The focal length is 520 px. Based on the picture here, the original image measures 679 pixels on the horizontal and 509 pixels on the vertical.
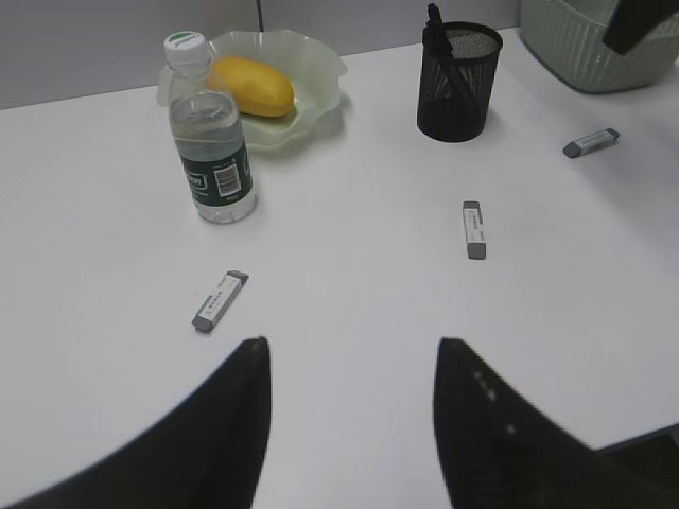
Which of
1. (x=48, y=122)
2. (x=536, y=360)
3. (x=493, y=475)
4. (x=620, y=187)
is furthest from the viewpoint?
(x=48, y=122)

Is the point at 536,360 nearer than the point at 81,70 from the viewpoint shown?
Yes

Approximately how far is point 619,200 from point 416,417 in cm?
31.0

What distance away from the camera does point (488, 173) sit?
54.8 centimetres

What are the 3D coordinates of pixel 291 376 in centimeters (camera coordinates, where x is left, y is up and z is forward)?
(3.7, -10.5, 39.2)

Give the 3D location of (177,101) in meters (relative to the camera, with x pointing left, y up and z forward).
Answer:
(0.130, 0.108, 0.419)

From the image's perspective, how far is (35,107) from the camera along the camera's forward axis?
0.65 meters

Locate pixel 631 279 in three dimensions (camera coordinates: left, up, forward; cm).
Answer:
(-24.8, -3.7, 44.9)

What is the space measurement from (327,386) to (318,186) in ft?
0.74

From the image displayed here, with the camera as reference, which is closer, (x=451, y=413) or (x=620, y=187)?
(x=451, y=413)

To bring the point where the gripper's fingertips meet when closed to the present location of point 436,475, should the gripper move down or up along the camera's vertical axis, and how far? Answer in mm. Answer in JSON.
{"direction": "down", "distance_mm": 123}

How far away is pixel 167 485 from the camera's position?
6.5 cm

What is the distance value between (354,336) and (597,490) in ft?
1.16

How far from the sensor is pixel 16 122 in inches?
24.79

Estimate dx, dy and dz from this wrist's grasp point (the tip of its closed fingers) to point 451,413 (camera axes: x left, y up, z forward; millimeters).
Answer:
(-20, -3, -18)

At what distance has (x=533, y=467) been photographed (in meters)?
0.07

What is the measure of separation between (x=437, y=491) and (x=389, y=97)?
46.4 centimetres

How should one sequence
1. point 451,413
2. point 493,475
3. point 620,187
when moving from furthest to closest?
point 620,187
point 451,413
point 493,475

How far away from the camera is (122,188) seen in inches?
21.43

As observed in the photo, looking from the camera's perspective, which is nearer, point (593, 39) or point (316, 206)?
point (316, 206)

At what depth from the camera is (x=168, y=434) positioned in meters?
0.08

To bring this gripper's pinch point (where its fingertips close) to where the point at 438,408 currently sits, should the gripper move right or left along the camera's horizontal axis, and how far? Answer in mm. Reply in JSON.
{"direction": "right", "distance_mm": 19}

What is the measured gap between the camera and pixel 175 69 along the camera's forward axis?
40.3 cm

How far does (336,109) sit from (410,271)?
0.27 m

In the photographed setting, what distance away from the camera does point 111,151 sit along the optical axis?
1.926 ft

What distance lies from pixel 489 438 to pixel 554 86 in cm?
66.7

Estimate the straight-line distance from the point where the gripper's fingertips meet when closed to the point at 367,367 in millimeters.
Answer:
283
